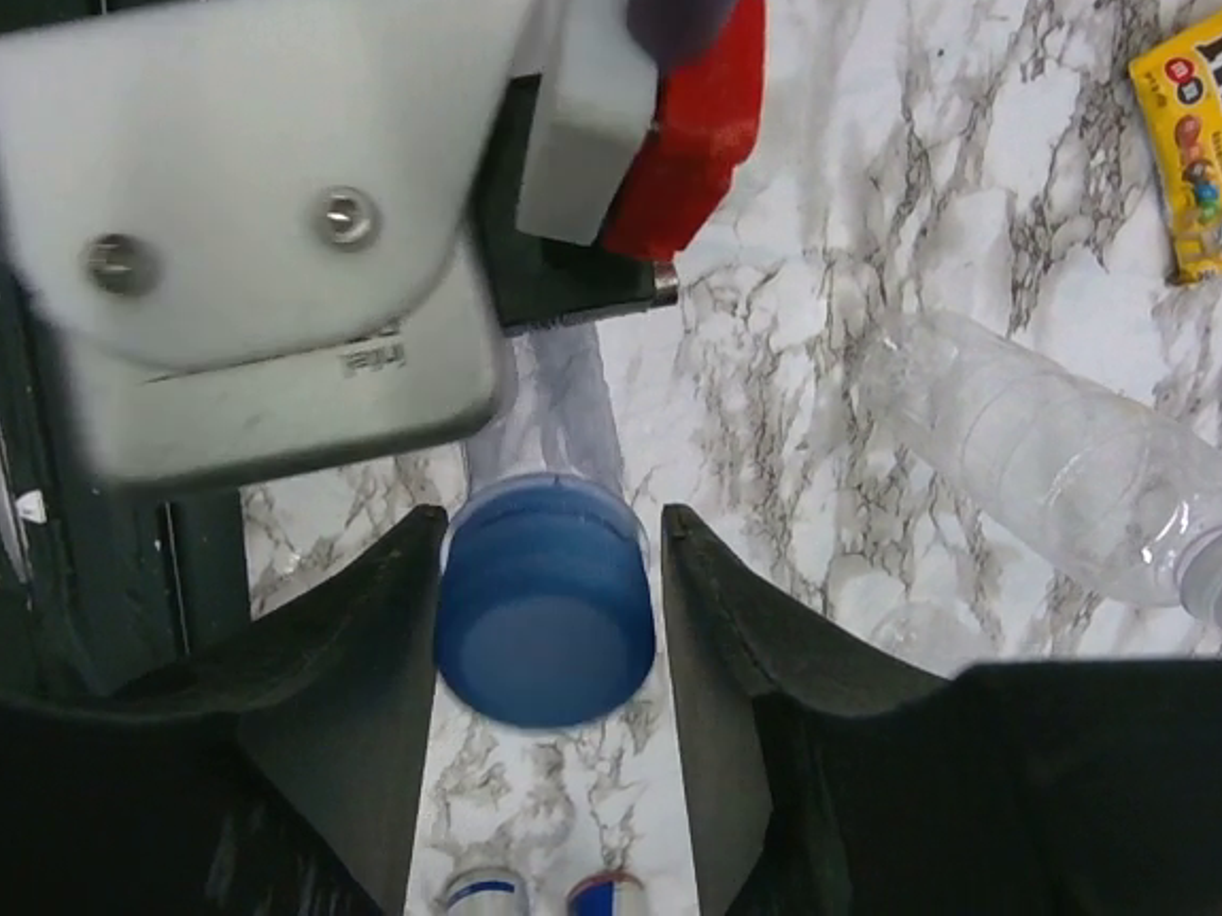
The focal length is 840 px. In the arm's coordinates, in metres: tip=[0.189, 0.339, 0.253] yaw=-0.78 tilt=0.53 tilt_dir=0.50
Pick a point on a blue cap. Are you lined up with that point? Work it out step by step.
Blue cap: at (547, 645)
Spot straight below the gripper: (553, 520)
Gap right in the image ≈ -0.005 m
Gap up in the image ≈ -0.001 m
Image right, in the arm's axes = (cos(yaw), sin(yaw)) = (cos(-0.78), sin(-0.78)) = (0.711, -0.703)
Image up, in the arm's axes = (-sin(yaw), cos(yaw)) = (0.703, 0.711)
Move = gap right · image right + gap up · image up = -0.005 · (0.711, -0.703) + (-0.001) · (0.703, 0.711) = (-0.004, 0.003) m
Goal = tip + move = (0.189, 0.339) + (-0.004, 0.003) = (0.185, 0.342) m
Length of the move = √((-0.004)² + 0.003²) = 0.005 m
Lined up (within 0.02 m)? 0.005 < 0.02, so yes
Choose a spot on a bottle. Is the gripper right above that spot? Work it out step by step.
Bottle: at (1108, 489)
Spot straight below the gripper: (553, 520)
Gap right in the image ≈ 0.189 m
Gap up in the image ≈ -0.048 m, ignoring height (the point only appears above the landing spot because of the viewpoint)
Image right, in the arm's axes = (cos(yaw), sin(yaw)) = (cos(-0.78), sin(-0.78)) = (0.711, -0.703)
Image up, in the arm's axes = (-sin(yaw), cos(yaw)) = (0.703, 0.711)
Move = gap right · image right + gap up · image up = 0.189 · (0.711, -0.703) + (-0.048) · (0.703, 0.711) = (0.101, -0.167) m
Goal = tip + move = (0.189, 0.339) + (0.101, -0.167) = (0.290, 0.172) m
Length of the move = √(0.101² + (-0.167)²) = 0.195 m
Lined up (within 0.02 m)? 0.195 ≥ 0.02, so no
